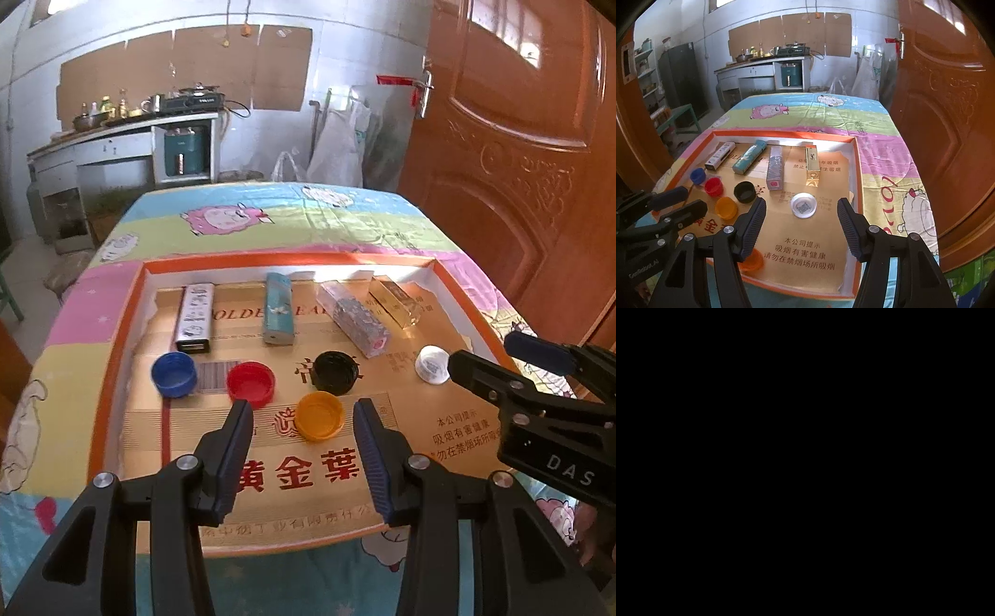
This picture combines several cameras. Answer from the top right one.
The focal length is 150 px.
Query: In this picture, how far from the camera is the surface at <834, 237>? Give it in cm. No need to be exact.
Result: 15
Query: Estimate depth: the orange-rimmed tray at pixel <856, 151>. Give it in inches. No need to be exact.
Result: 8
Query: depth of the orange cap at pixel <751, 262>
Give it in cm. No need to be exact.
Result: 12
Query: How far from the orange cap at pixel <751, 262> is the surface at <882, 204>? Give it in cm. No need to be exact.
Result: 18
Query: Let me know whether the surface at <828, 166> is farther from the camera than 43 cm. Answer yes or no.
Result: no
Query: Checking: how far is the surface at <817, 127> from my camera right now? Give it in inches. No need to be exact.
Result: 13
